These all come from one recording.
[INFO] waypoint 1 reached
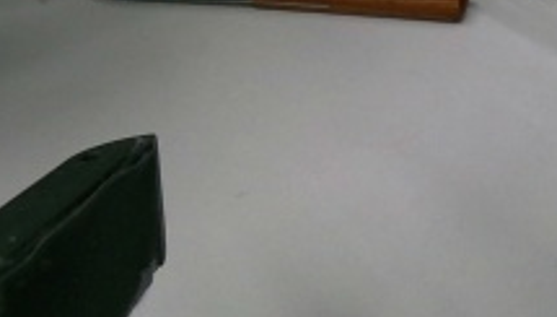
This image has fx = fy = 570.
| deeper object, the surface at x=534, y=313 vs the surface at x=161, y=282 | The surface at x=161, y=282 |
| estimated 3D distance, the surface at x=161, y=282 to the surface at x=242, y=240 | 2.6 centimetres |
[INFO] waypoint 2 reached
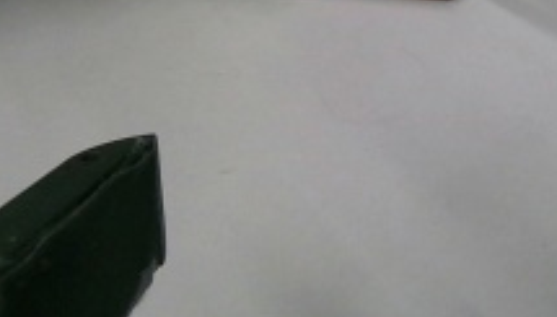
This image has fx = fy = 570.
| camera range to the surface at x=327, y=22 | 22.5 centimetres |
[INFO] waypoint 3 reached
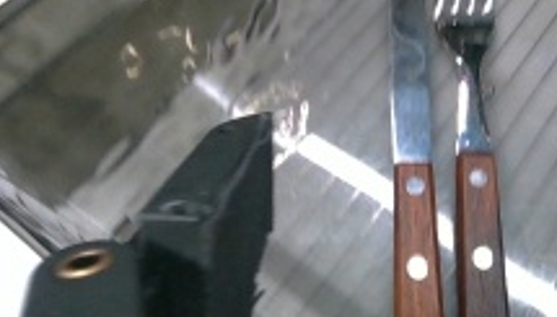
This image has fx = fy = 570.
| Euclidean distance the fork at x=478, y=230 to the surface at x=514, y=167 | 3.6 centimetres |
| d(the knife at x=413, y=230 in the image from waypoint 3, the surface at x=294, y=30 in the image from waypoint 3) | 9.5 centimetres |
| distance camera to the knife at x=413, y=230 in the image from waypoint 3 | 17.3 centimetres |
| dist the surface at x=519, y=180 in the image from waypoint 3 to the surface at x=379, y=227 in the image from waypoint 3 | 5.2 centimetres |
